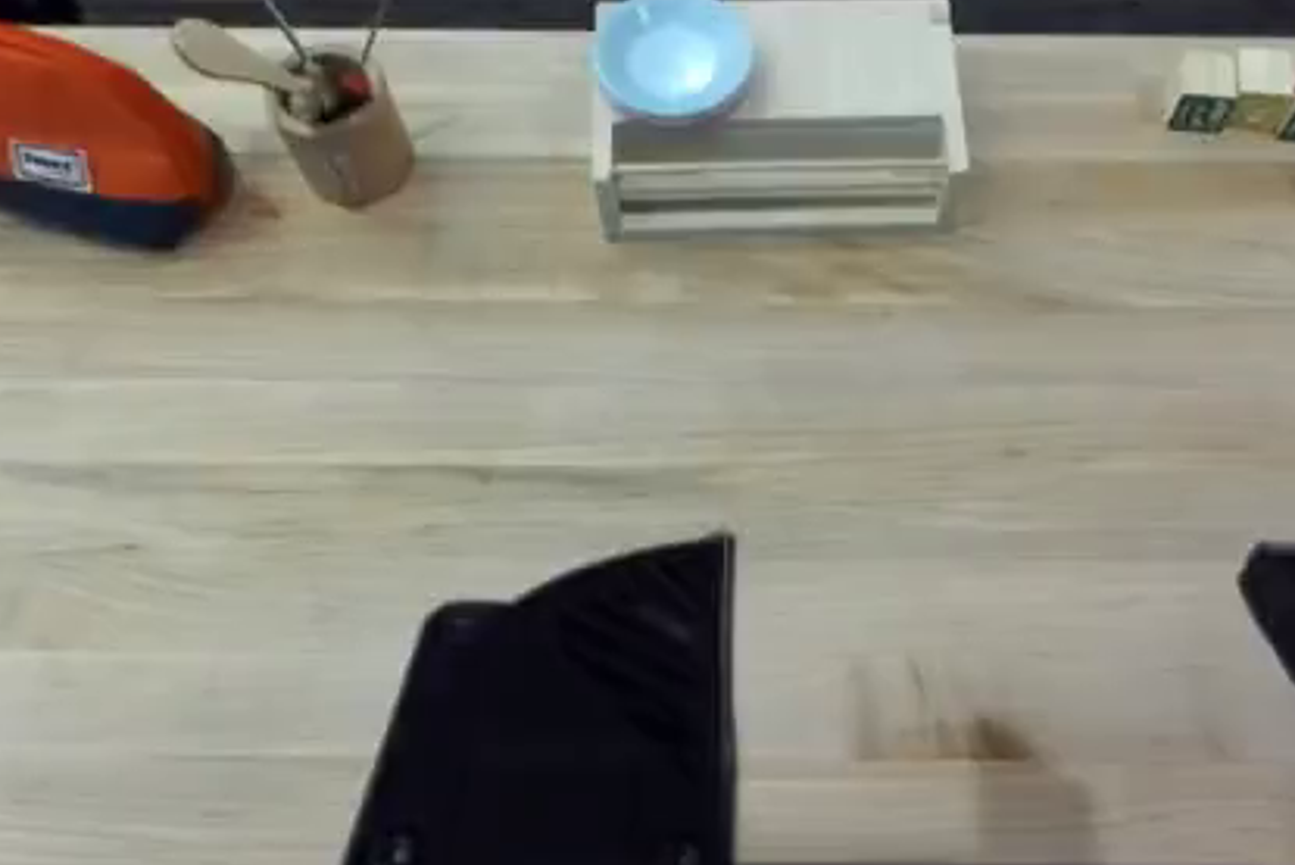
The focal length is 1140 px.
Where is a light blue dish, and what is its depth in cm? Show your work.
Pixel: (675, 51)
Edge pixels: (594, 54), (753, 54)
Apparent size = 753 - 594 = 159 px
True size ≈ 7.9 cm
Depth = focal length * true size / apparent size = 1140 * 7.9 / 159 = 56.6 cm
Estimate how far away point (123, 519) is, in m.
0.542
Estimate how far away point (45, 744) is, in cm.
50.0
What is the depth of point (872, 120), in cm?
56.9
